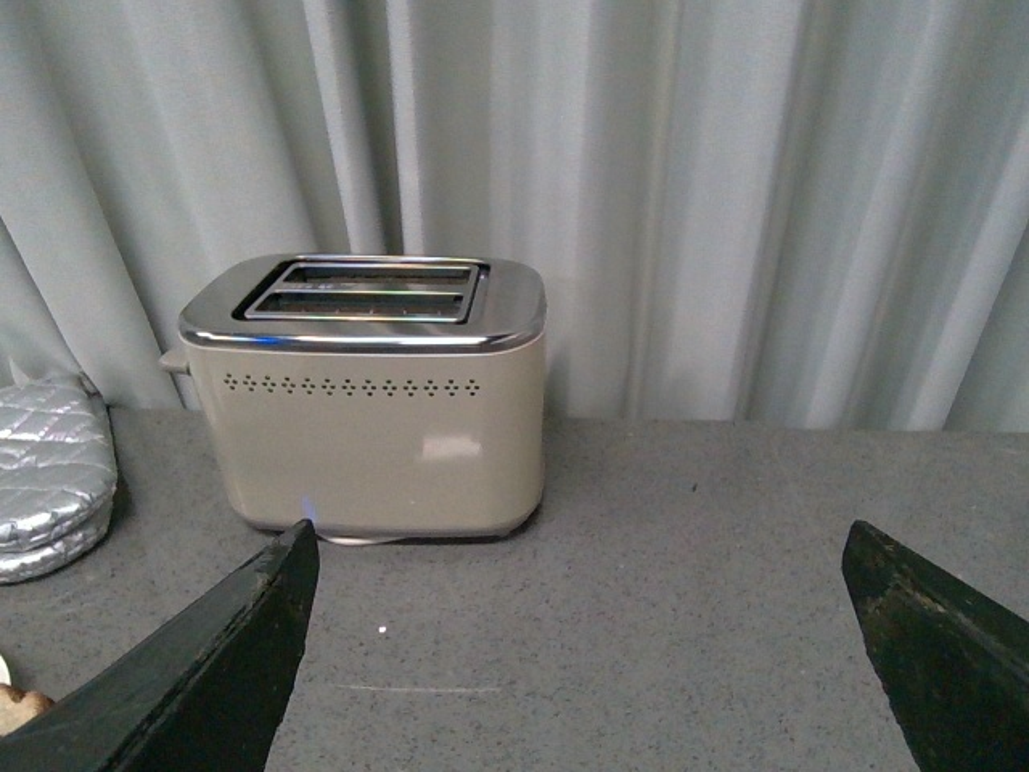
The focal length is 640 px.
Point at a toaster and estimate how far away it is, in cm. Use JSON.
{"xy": [370, 386], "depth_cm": 41.6}
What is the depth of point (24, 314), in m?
0.613
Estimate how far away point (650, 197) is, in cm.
59.0
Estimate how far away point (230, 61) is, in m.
0.498
